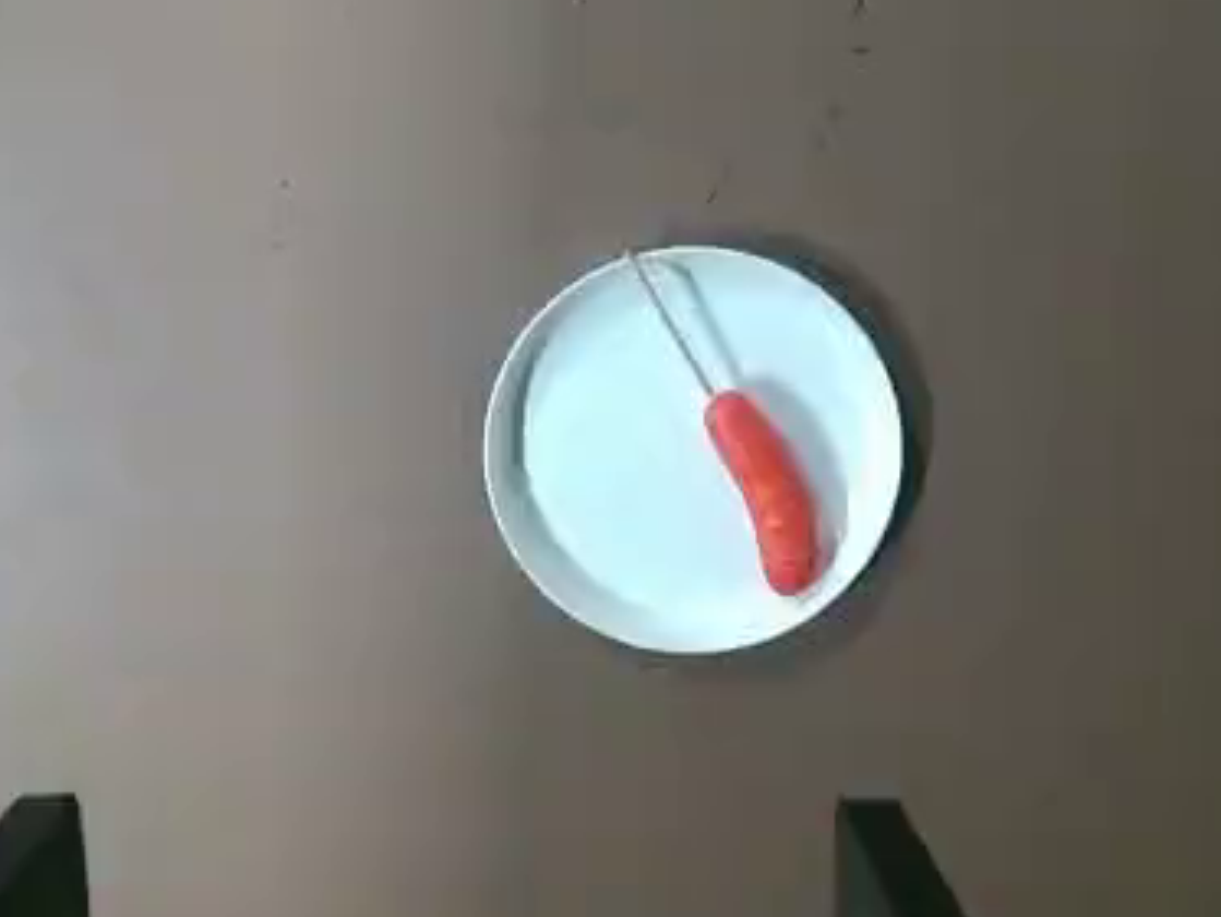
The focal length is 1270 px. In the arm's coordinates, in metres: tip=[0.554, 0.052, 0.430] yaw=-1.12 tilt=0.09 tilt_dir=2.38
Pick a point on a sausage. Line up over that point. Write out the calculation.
Sausage: pixel (764, 492)
Where the gripper would land: (600, 351)
Offset right in the image ≈ 0.072 m
Offset up in the image ≈ -0.058 m
Image right, in the arm's axes = (cos(yaw), sin(yaw)) = (cos(-1.12), sin(-1.12)) = (0.436, -0.900)
Image up, in the arm's axes = (-sin(yaw), cos(yaw)) = (0.900, 0.436)
Move = offset right * image right + offset up * image up = 0.072 * (0.436, -0.900) + (-0.058) * (0.900, 0.436) = (-0.021, -0.090) m
Target = tip + move = (0.554, 0.052) + (-0.021, -0.090) = (0.533, -0.038) m
Length of the move = sqrt((-0.021)^2 + (-0.090)^2) = 0.092 m
Lined up before the move (within 0.02 m)? 0.092 >= 0.02, so no
